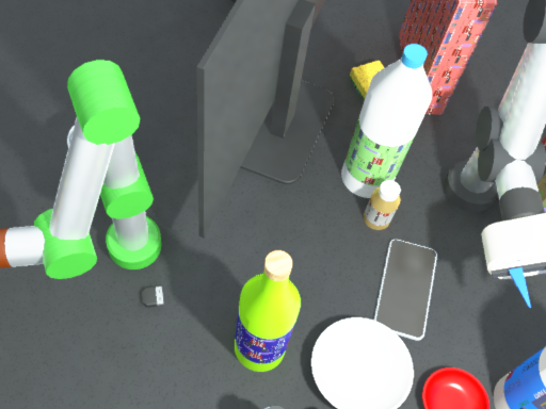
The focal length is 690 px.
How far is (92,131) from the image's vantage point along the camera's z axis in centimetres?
74.2

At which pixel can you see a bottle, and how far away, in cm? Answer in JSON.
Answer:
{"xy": [382, 206], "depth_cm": 108.5}

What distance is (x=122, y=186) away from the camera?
2.888 ft

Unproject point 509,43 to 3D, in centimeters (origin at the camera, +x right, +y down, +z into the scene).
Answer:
(45.7, -31.4, 137.4)

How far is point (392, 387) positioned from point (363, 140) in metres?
0.365

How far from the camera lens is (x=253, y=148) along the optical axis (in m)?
1.191

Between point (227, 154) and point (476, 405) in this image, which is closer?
point (227, 154)

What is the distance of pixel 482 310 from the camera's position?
1092 millimetres

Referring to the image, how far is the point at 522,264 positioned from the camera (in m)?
0.920

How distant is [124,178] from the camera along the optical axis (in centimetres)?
86.6

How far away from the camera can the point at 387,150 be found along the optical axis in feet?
3.442

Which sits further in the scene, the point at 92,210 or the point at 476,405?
the point at 476,405

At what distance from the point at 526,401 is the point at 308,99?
2.004 feet

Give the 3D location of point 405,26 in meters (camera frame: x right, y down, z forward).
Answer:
(0.249, -0.337, 1.315)

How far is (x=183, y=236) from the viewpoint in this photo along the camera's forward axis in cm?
110.7

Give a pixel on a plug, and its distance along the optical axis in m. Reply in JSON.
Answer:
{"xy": [153, 296], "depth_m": 1.040}

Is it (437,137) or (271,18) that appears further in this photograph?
(437,137)

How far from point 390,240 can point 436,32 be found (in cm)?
34.5

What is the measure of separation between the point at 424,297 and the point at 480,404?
17.0cm
